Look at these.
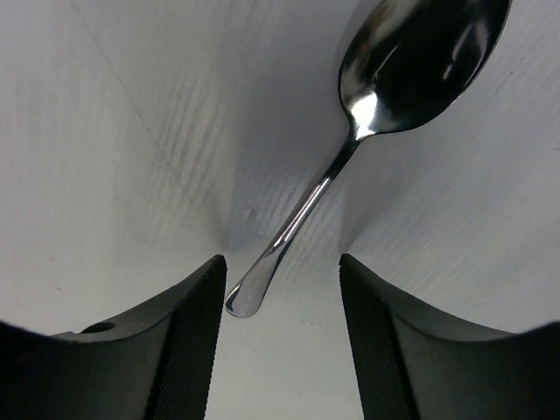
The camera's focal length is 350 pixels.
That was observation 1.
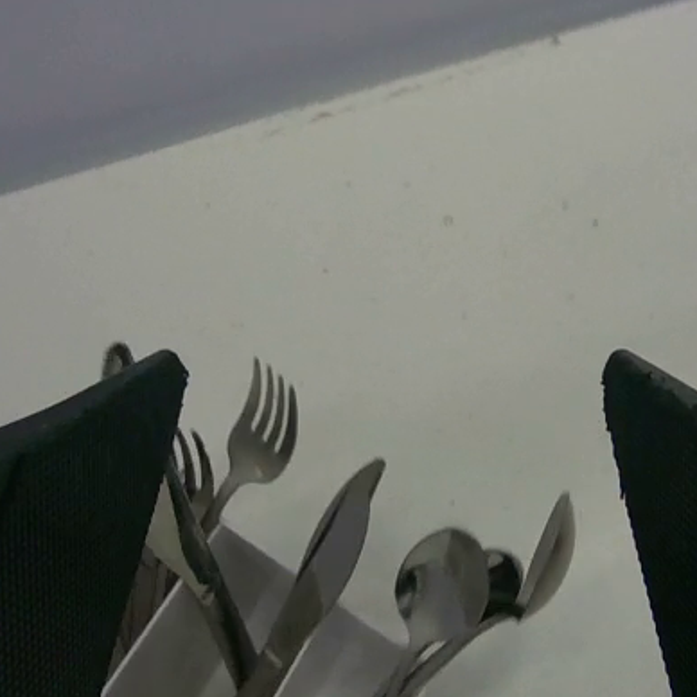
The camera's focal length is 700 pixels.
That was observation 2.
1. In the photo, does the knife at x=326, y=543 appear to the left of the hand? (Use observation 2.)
yes
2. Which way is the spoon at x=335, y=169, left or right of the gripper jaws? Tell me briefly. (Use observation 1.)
The spoon at x=335, y=169 is positioned to the gripper's right.
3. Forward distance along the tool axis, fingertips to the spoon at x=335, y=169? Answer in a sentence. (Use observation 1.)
Along the tool axis, the spoon at x=335, y=169 sits beyond the tool tip by 1.2 centimetres.
